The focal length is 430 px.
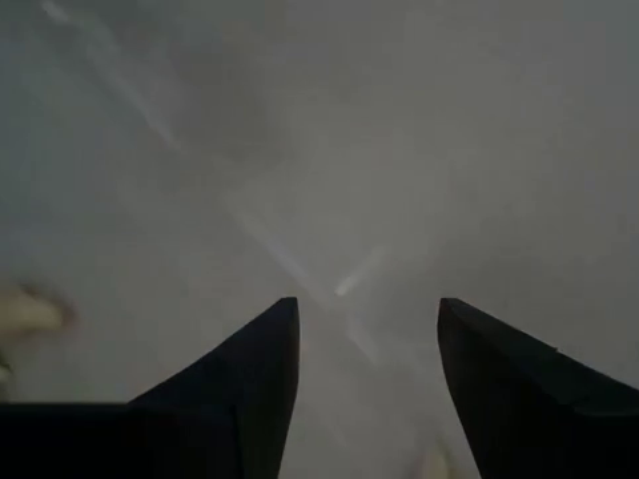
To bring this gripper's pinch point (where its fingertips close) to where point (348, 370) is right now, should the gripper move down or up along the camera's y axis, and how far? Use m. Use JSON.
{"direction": "down", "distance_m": 0.047}

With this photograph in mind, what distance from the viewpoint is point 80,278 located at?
282 millimetres

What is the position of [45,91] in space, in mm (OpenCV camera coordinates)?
(-186, -101, 299)

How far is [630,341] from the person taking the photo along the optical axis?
0.580 feet

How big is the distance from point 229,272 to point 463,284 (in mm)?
126

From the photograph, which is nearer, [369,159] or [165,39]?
[369,159]

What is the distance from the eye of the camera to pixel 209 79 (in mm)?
254

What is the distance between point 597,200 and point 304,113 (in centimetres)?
14.6

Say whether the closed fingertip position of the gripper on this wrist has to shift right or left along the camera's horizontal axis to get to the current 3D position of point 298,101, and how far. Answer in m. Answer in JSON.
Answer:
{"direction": "left", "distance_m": 0.025}

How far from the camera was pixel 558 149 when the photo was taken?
0.621 feet

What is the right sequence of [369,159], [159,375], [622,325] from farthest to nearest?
[159,375] → [369,159] → [622,325]

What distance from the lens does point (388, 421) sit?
0.690 feet

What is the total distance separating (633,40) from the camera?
7.12 inches

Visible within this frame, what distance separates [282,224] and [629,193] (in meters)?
0.16

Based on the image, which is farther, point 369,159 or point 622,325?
point 369,159

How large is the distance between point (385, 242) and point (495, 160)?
64 mm

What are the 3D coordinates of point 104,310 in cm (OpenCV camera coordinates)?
(-13.4, 4.5, 27.4)

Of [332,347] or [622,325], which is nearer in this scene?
[622,325]

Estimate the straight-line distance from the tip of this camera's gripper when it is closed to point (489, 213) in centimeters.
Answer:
11.5

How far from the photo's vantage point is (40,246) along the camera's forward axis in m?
0.29

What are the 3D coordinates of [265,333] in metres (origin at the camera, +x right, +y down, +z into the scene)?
(-0.010, 0.018, 0.085)

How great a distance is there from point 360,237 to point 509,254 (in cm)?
7.1

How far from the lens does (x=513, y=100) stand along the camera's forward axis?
0.645ft

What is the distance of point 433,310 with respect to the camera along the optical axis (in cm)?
20.5

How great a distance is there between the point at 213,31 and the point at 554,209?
209mm

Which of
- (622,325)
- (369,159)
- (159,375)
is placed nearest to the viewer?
(622,325)

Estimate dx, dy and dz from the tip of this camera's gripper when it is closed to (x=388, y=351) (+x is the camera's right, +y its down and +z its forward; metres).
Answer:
(0.020, 0.036, 0.103)
